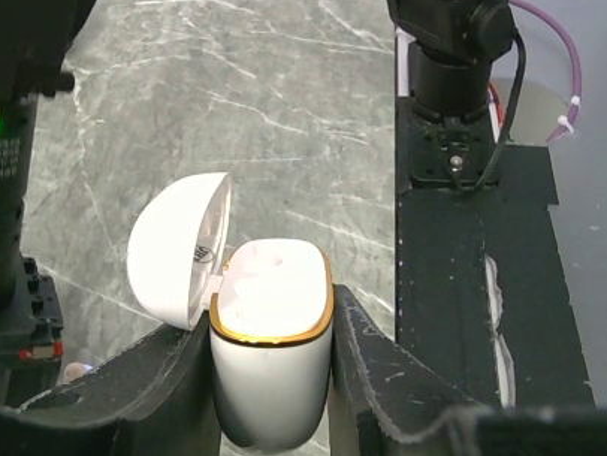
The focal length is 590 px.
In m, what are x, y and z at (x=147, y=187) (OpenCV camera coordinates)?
(-0.132, -0.034, 0.495)

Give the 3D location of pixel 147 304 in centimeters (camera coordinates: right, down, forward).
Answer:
(-2.7, 1.3, 10.2)

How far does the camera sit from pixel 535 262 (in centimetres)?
41.4

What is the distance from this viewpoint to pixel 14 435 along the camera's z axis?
42 mm

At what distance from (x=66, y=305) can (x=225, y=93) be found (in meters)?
0.259

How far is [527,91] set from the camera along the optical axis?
1.766ft

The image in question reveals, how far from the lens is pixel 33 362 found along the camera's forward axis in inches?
10.98

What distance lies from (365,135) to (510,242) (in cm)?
16.3

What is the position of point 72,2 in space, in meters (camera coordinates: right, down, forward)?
(-0.085, -0.083, 0.214)

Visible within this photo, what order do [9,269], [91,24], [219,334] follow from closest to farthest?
1. [219,334]
2. [9,269]
3. [91,24]

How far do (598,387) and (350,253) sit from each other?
0.184 metres

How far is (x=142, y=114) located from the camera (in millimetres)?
560

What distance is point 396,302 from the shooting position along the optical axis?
406mm

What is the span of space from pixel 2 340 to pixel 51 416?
223mm

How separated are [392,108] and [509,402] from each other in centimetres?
29.2

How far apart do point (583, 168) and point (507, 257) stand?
0.393 ft

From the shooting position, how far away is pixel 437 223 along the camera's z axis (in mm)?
443

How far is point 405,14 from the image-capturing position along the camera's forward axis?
43.7 centimetres

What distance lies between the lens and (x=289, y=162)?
50.3cm

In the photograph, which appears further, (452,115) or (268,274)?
(452,115)

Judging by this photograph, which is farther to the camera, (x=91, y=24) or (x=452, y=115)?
(x=91, y=24)

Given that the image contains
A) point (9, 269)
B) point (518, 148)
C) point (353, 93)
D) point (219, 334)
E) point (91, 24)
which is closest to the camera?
point (219, 334)

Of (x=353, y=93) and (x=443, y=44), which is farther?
(x=353, y=93)
